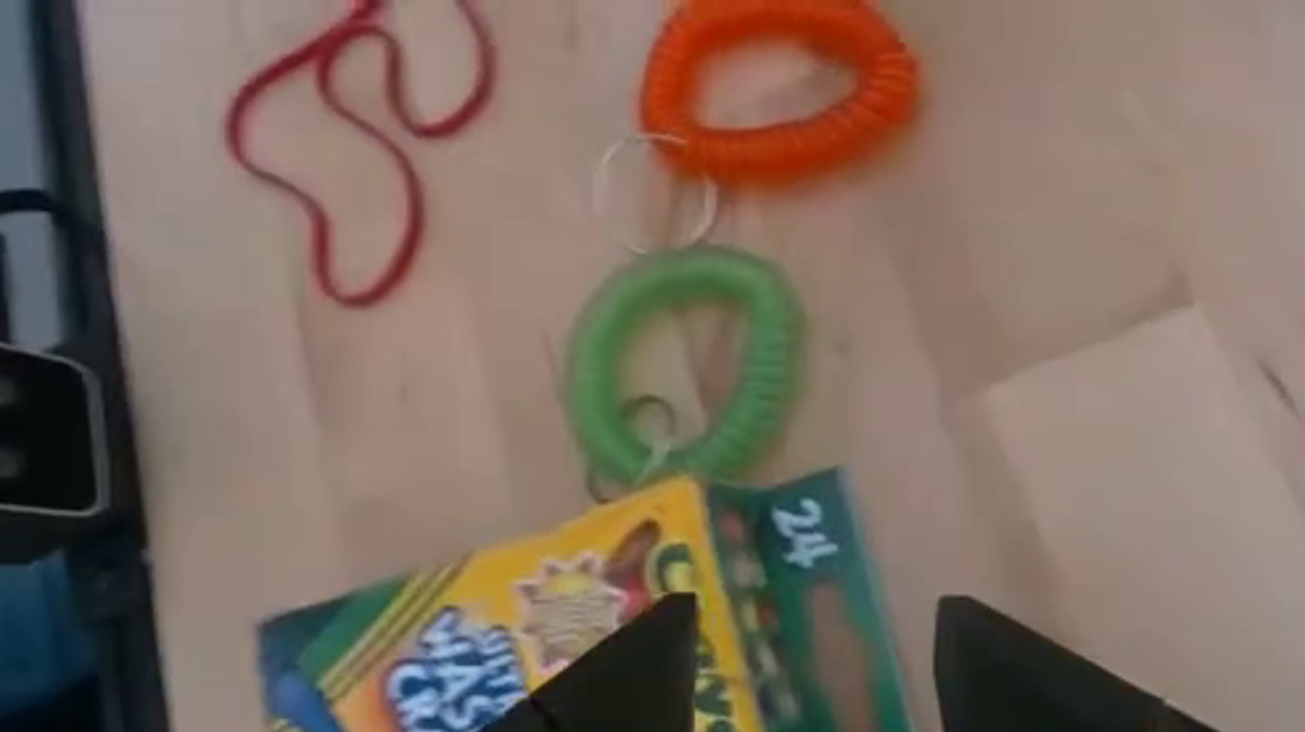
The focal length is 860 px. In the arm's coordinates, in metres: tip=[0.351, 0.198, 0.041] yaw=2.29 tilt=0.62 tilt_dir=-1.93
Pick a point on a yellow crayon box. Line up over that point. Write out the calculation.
Yellow crayon box: at (397, 664)
Where the gripper would land: (898, 630)
Offset right in the image ≈ -0.090 m
Offset up in the image ≈ -0.007 m
Image right, in the arm's axes = (cos(yaw), sin(yaw)) = (cos(2.29), sin(2.29)) = (-0.659, 0.752)
Image up, in the arm's axes = (-sin(yaw), cos(yaw)) = (-0.752, -0.659)
Move = offset right * image right + offset up * image up = -0.090 * (-0.659, 0.752) + (-0.007) * (-0.752, -0.659) = (0.065, -0.063) m
Goal = tip + move = (0.351, 0.198) + (0.065, -0.063) = (0.416, 0.135) m
Distance to move = sqrt(0.065^2 + (-0.063)^2) = 0.091 m
Lined up before the move (within 0.02 m)? 0.091 >= 0.02, so no
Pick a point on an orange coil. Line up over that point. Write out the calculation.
Orange coil: at (777, 154)
Where the gripper would land: (898, 630)
Offset right in the image ≈ -0.020 m
Offset up in the image ≈ 0.093 m
Image right, in the arm's axes = (cos(yaw), sin(yaw)) = (cos(2.29), sin(2.29)) = (-0.659, 0.752)
Image up, in the arm's axes = (-sin(yaw), cos(yaw)) = (-0.752, -0.659)
Move = offset right * image right + offset up * image up = -0.020 * (-0.659, 0.752) + 0.093 * (-0.752, -0.659) = (-0.057, -0.076) m
Goal = tip + move = (0.351, 0.198) + (-0.057, -0.076) = (0.294, 0.122) m
Distance to move = sqrt((-0.057)^2 + (-0.076)^2) = 0.095 m
Lined up before the move (within 0.02 m)? 0.095 >= 0.02, so no
